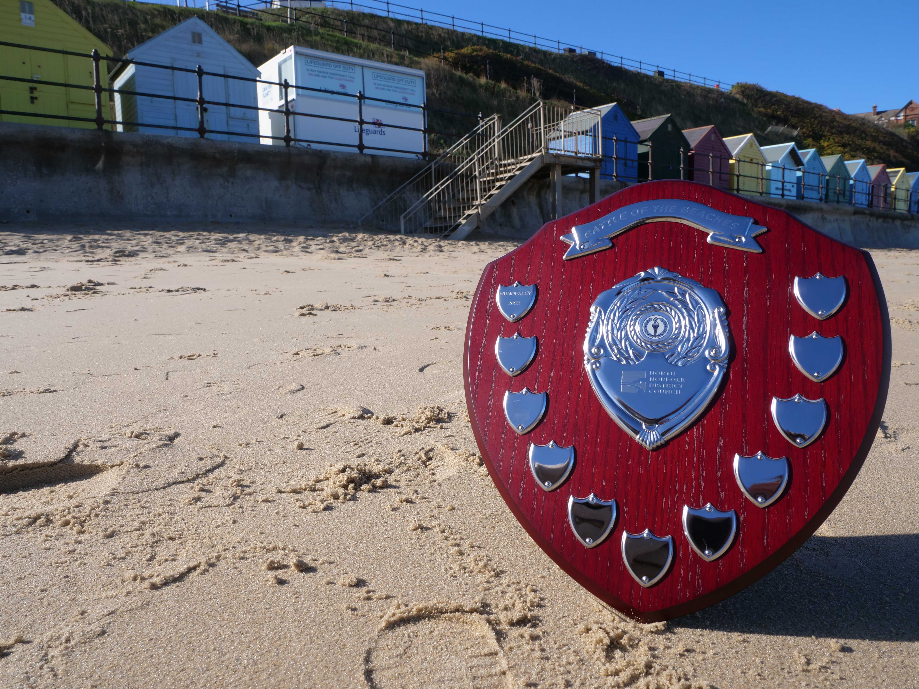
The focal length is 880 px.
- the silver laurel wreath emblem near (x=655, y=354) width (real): 4.5 inches
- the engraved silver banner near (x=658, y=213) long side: 6.6 inches
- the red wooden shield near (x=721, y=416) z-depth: 27.1 inches
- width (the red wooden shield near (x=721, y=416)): 13.0 inches
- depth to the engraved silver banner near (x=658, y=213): 28.1 inches
